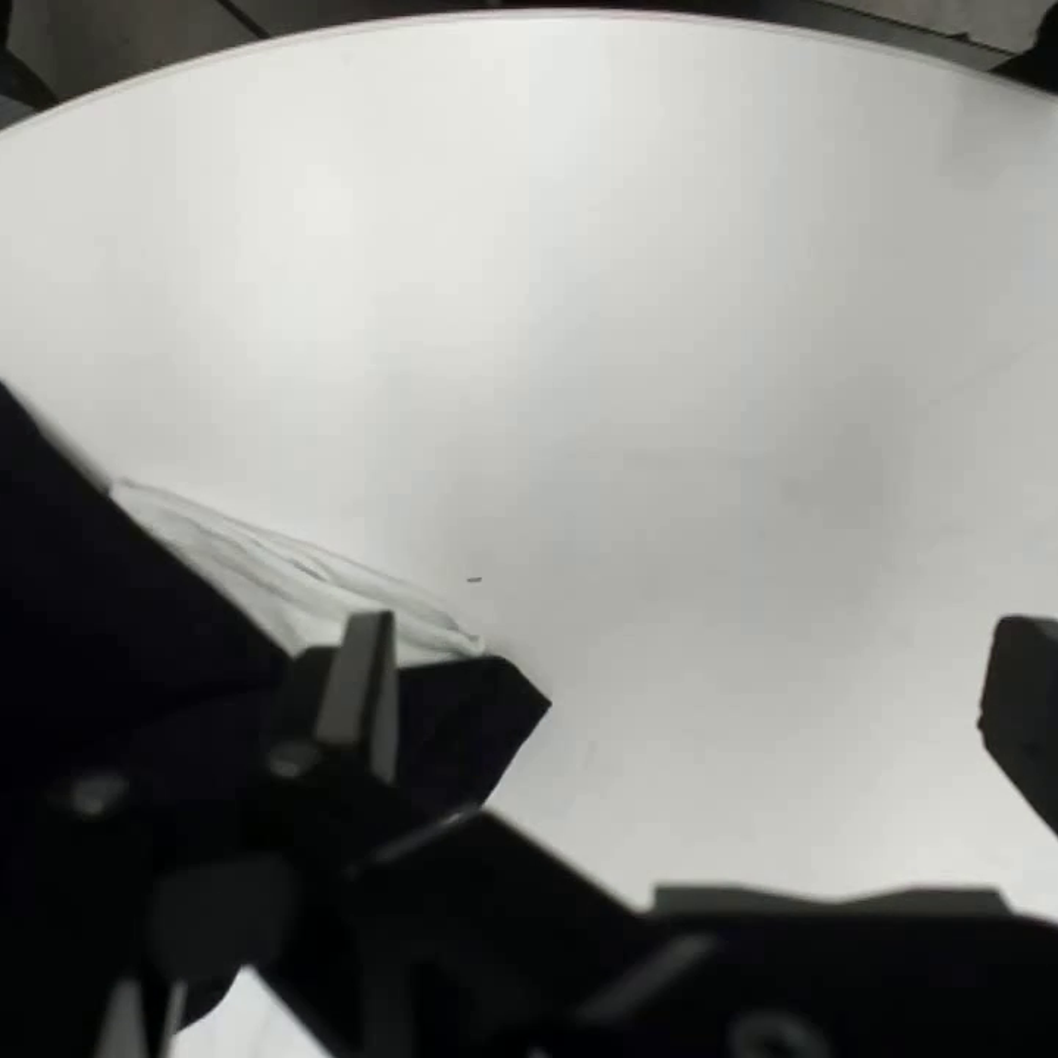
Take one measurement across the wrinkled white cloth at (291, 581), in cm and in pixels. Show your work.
Physical span ≈ 3.5 cm
Edge pixels: (269, 636), (307, 544)
Span in pixels = √((307 − 269)² + (636 − 544)²) = 100 px
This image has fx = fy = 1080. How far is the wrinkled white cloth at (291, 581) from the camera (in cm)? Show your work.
Depth = focal length × physical span / span in pixels = 1080 × 3.5 / 100 = 37.8 cm
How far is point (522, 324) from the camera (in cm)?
35.0
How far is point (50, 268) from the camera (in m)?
0.359
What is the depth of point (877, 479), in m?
0.352
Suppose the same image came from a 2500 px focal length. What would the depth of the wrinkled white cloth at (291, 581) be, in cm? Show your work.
Depth = focal length × physical span / span in pixels = 2500 × 3.5 / 100 = 87.5 cm
